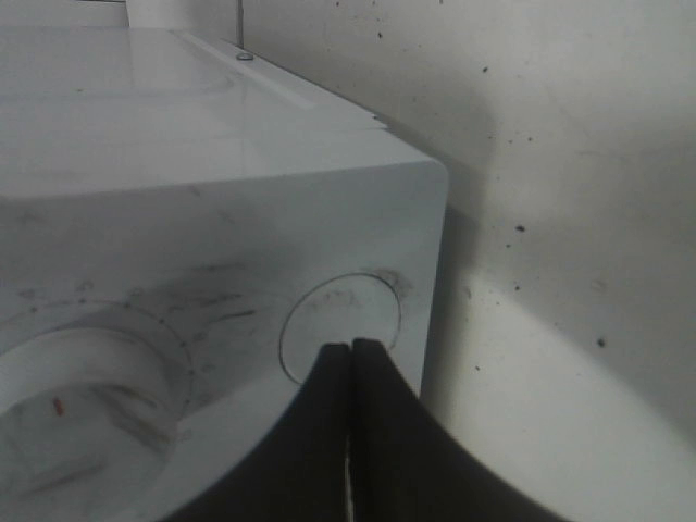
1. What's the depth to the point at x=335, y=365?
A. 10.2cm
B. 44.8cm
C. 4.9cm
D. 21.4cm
A
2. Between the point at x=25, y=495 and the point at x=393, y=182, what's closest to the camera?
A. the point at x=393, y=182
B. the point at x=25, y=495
B
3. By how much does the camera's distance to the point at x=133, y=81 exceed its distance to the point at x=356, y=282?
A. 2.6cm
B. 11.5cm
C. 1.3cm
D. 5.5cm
D
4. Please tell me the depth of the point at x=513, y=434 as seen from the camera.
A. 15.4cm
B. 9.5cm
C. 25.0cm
A
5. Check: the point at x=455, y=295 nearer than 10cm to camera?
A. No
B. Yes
A
